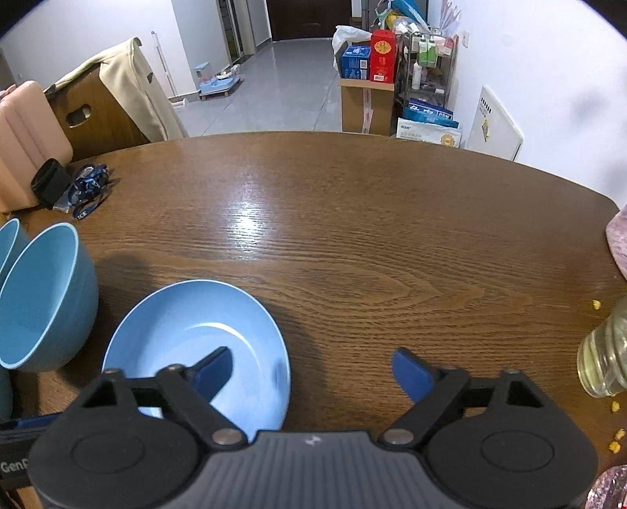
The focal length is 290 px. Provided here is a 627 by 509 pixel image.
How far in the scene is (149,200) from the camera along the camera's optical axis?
30.0 centimetres

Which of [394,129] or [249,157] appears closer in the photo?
[249,157]

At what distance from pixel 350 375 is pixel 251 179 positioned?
0.225 meters

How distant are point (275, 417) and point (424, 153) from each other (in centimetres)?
31.4

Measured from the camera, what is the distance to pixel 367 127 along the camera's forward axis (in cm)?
151.4

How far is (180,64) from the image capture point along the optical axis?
1.766 metres

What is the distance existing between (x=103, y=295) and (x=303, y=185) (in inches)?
9.22

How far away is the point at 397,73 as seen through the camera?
3.982 ft

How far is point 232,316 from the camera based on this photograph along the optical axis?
0.651ft

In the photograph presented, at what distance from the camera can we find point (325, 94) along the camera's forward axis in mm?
1946

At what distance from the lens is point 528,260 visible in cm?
21.8

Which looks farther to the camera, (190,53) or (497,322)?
(190,53)

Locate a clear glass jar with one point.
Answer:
(606, 352)

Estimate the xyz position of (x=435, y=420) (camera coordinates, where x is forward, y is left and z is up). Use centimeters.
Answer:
(6.0, -3.0, -3.3)

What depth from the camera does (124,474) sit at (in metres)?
0.037

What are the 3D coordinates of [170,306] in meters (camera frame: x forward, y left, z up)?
(0.196, 0.106, -0.017)

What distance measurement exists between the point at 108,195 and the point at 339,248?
1.101 feet

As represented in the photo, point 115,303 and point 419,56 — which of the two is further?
point 419,56
